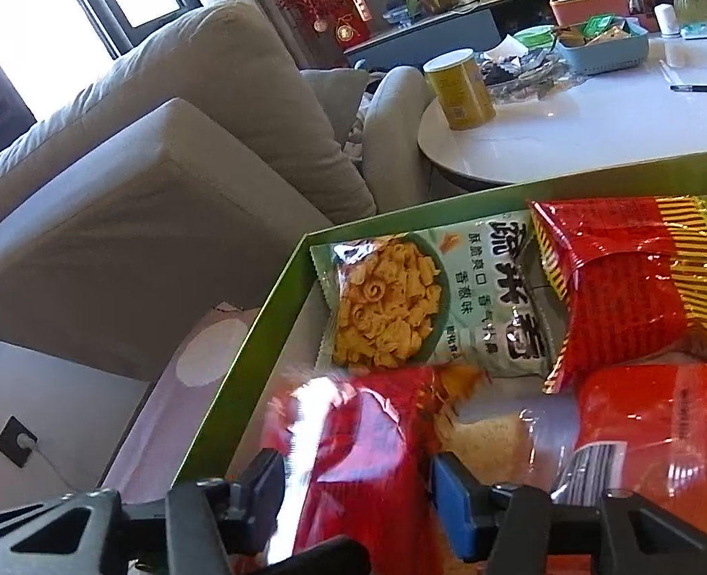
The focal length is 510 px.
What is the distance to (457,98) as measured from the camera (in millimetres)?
743

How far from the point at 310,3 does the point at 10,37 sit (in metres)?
1.27

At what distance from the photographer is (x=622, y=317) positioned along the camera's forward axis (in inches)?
6.78

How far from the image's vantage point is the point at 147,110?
1.397 ft

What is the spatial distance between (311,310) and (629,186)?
180 millimetres

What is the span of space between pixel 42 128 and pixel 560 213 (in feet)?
1.74

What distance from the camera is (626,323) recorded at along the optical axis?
17.1cm

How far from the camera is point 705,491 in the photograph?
3.56 inches

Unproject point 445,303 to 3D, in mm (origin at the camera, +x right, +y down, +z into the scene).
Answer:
(42, 7, 230)

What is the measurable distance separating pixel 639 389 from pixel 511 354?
85mm

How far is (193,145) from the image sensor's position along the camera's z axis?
0.38 m

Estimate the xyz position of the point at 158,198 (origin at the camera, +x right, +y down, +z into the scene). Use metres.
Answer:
(-0.157, -0.075, 0.385)

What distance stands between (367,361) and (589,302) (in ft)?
0.36

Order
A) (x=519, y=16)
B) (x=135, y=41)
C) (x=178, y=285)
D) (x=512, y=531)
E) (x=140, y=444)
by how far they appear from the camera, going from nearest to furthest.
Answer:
(x=512, y=531)
(x=140, y=444)
(x=178, y=285)
(x=135, y=41)
(x=519, y=16)

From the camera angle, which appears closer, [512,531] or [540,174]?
[512,531]

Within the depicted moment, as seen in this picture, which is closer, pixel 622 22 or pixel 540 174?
pixel 540 174

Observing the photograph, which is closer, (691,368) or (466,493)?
(466,493)

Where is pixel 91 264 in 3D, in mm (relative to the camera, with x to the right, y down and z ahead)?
(-267, -28, 467)

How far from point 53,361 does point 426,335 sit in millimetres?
1071

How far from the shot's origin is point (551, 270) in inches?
8.37

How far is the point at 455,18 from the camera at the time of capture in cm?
186.7

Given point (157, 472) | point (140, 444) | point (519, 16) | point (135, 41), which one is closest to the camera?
point (157, 472)

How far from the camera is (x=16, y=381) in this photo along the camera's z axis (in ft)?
2.97
